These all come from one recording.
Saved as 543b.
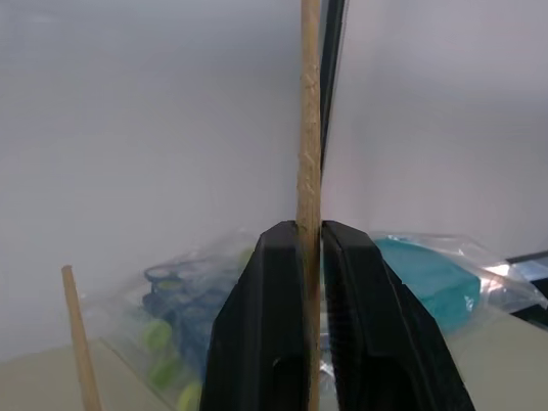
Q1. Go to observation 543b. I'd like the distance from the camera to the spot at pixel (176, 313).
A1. Approximately 47.5 cm.

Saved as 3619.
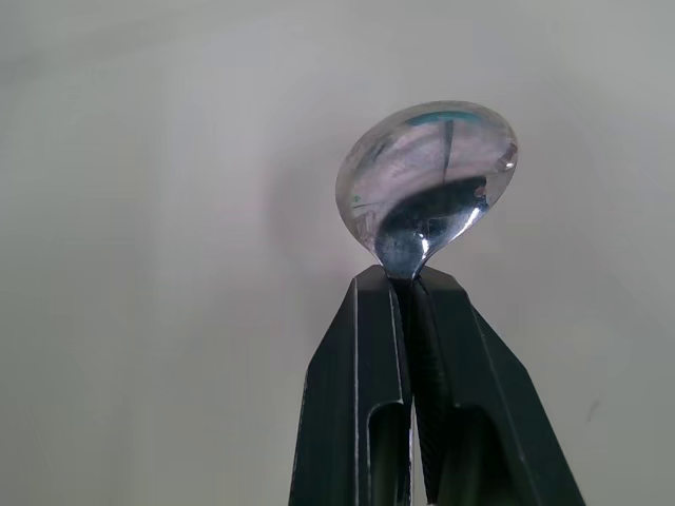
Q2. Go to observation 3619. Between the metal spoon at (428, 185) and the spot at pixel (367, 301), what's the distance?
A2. Looks like 3.1 cm.

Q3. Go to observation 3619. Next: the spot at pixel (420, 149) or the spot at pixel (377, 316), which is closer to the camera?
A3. Pretty sure it's the spot at pixel (377, 316).

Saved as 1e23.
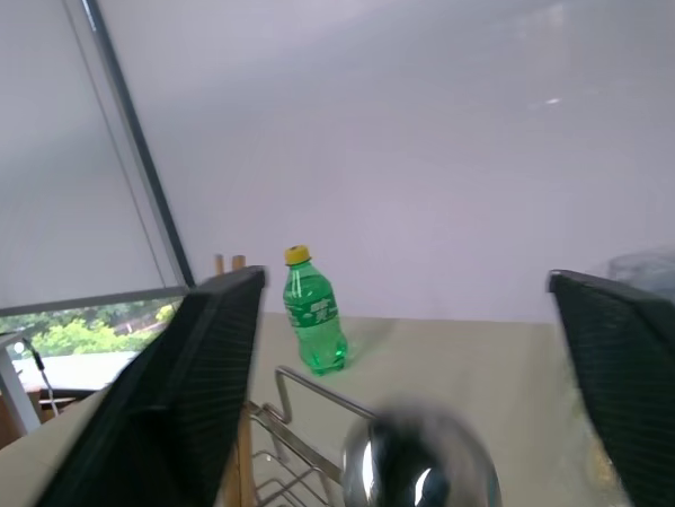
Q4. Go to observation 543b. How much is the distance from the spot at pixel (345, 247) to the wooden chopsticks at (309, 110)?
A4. I'd say 3.8 cm.

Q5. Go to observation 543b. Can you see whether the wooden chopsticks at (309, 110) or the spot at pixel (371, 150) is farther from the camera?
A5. The spot at pixel (371, 150) is deeper.

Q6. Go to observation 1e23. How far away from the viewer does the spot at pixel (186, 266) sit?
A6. 119.4 cm, roughly.

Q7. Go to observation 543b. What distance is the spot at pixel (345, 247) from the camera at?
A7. It's 7.9 cm away.

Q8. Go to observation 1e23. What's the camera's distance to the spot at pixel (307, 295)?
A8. I'd estimate 56.8 cm.

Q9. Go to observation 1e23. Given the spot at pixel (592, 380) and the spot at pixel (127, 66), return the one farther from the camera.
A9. It would be the spot at pixel (127, 66).

